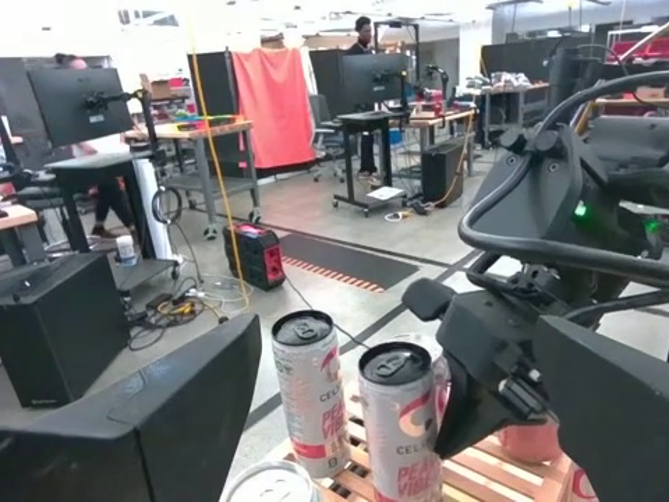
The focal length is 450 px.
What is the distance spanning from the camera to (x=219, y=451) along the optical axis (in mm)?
84

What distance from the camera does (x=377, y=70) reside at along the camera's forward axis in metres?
4.187

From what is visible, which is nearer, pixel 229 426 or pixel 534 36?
pixel 229 426

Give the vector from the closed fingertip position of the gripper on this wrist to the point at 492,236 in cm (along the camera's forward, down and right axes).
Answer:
(12.8, -2.8, 6.9)

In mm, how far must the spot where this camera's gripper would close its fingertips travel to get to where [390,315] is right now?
2628

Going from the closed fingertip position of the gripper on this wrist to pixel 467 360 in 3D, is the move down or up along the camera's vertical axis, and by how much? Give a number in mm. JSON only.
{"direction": "down", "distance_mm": 45}

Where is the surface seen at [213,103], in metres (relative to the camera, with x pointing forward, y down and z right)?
(5.077, -1.628, -1.328)

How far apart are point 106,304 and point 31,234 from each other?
53.8 cm

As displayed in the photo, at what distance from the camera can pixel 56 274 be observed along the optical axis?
2.245 metres

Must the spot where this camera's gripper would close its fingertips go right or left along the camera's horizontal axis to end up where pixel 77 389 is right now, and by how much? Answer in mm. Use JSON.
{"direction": "left", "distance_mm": 1240}

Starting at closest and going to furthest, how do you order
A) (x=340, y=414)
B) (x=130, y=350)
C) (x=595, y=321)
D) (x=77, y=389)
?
1. (x=595, y=321)
2. (x=340, y=414)
3. (x=77, y=389)
4. (x=130, y=350)

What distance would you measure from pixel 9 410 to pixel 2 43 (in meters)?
4.285

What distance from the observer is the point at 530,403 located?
0.938ft

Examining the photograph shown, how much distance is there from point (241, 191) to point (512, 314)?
496.8 centimetres

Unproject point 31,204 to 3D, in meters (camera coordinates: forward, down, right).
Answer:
(2.875, -0.288, -1.873)

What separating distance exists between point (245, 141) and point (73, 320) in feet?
9.092

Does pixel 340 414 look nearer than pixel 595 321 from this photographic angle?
No

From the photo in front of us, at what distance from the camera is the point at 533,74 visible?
572.7 cm

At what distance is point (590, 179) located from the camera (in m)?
0.248

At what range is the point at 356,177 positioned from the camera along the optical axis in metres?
5.489

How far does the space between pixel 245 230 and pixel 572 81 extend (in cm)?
253.1

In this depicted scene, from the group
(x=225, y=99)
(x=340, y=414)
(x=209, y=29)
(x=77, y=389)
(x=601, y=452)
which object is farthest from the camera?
(x=209, y=29)

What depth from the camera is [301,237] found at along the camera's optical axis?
4.060 meters

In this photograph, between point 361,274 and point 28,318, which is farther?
point 361,274

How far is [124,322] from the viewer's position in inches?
104.43

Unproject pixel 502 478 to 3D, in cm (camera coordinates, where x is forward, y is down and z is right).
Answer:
(40.1, 20.9, 15.4)

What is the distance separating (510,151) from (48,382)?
2414 millimetres
